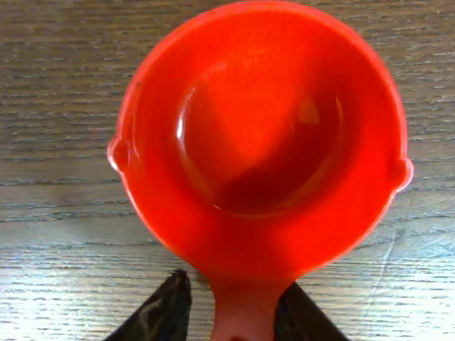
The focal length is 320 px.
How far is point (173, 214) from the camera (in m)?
0.080
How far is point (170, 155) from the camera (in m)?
0.085
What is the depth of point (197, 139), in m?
0.088
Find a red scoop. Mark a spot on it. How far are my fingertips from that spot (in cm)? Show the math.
Where the fingertips would meet: at (234, 291), depth: about 9.5 cm
Red scoop: at (260, 161), depth: about 9.0 cm
Forward = object depth - fingertip depth = 9.0 - 9.5 = -0.5 cm
Right of the fingertips: about 0.7 cm
Down from the fingertips: about -3.8 cm
Distance = sqrt(forward^2 + right^2 + down^2) = sqrt((-0.5)^2 + 0.7^2 + (-3.8)^2) = 3.9 cm
